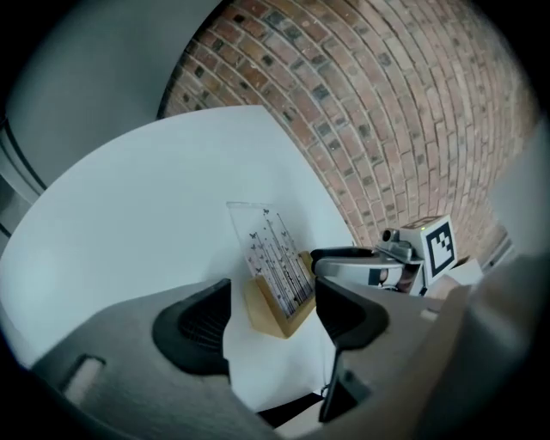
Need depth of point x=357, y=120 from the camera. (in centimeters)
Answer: 31.3 centimeters
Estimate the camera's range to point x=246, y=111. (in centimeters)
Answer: 25.6 centimeters
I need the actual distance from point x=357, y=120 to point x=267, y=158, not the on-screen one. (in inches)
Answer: 13.4 inches
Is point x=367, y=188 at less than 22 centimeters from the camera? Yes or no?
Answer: No
